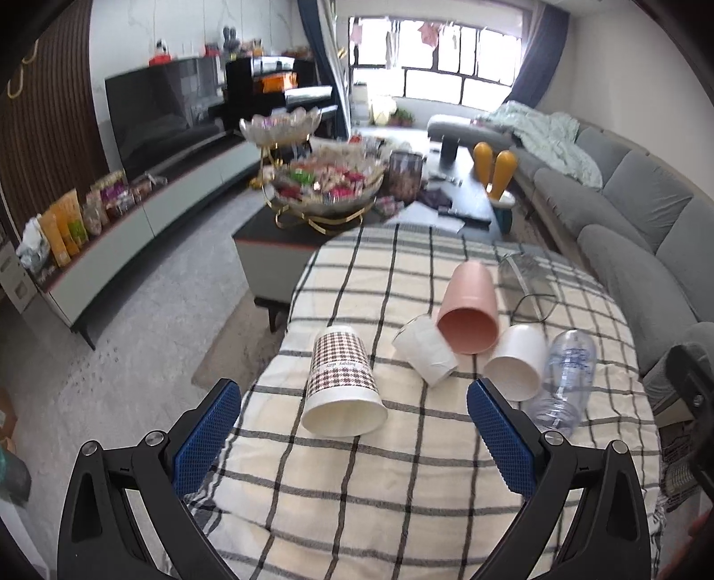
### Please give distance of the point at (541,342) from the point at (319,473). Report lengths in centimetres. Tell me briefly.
Somewhere around 26.1 centimeters.

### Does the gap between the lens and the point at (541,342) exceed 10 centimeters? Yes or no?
Yes

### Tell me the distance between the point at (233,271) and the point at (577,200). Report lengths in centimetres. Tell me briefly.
Best guess: 171.0 centimeters.

